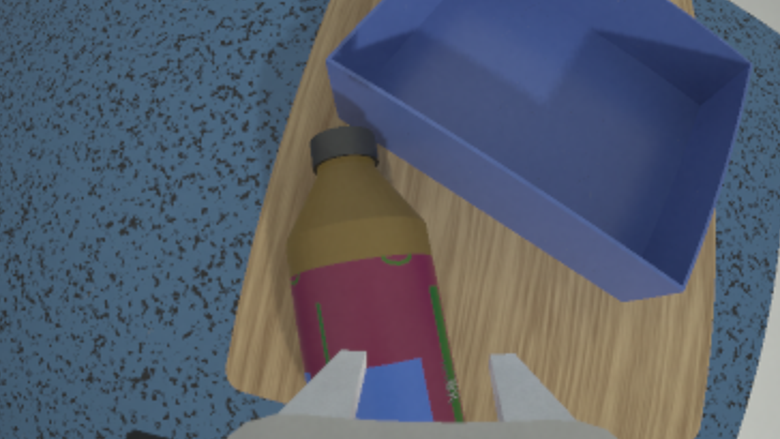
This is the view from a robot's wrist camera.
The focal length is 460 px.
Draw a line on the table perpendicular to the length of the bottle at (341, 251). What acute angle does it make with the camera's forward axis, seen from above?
about 80 deg
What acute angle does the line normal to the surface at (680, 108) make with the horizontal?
about 89 deg
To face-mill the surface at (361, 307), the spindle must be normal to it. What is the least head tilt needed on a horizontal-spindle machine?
about 88 deg
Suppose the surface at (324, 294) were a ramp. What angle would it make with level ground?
about 27 deg
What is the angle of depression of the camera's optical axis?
about 77 deg
